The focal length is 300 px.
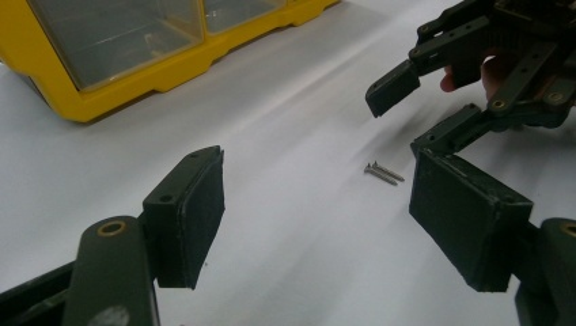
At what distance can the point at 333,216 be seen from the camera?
0.185 metres

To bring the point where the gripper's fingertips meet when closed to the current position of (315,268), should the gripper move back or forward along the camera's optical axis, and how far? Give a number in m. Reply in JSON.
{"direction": "forward", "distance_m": 0.050}

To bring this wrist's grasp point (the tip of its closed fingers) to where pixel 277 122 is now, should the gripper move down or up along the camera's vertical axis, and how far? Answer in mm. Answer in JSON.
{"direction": "up", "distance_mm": 35}

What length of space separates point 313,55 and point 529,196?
0.229 meters

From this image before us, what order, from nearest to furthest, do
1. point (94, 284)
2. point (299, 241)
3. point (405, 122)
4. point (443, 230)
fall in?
1. point (94, 284)
2. point (443, 230)
3. point (299, 241)
4. point (405, 122)

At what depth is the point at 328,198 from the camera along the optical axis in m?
0.194

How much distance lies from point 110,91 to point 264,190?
14.1 cm

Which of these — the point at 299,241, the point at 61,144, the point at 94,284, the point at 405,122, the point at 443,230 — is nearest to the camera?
the point at 94,284

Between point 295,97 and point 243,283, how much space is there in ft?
0.553

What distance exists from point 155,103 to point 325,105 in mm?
146

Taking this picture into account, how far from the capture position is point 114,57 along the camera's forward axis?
219 millimetres

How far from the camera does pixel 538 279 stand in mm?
64

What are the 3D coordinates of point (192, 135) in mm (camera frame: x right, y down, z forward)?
(-74, -22, 227)

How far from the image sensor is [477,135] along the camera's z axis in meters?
0.174

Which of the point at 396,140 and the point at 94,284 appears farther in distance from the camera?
the point at 396,140

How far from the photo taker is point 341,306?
0.491 ft

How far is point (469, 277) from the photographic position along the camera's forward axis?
0.079m

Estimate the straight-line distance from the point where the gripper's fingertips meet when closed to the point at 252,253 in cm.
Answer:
7.9

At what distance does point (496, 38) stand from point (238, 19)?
224 millimetres

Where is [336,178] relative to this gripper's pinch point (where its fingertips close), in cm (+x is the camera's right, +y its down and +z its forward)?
(2.4, 0.9, 9.4)

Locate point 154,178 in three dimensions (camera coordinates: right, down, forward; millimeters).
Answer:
(-90, 10, 197)

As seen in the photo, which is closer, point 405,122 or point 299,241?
point 299,241

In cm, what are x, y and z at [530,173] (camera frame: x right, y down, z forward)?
(18.3, 0.7, 22.0)

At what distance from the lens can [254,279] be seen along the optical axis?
15.6 centimetres

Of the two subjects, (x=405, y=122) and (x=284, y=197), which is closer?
(x=284, y=197)

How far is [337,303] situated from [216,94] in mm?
196

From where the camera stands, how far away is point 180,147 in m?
0.218
